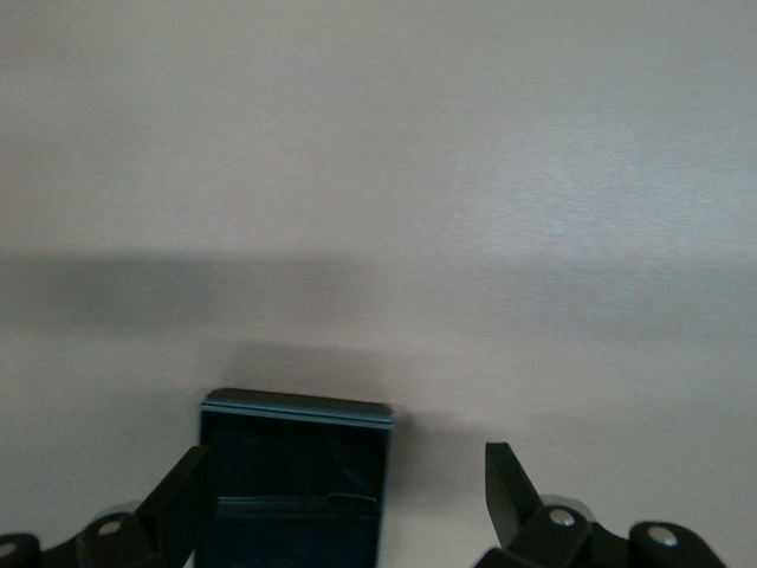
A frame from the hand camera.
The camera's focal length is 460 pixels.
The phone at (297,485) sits 25 mm from the gripper's fingertips.
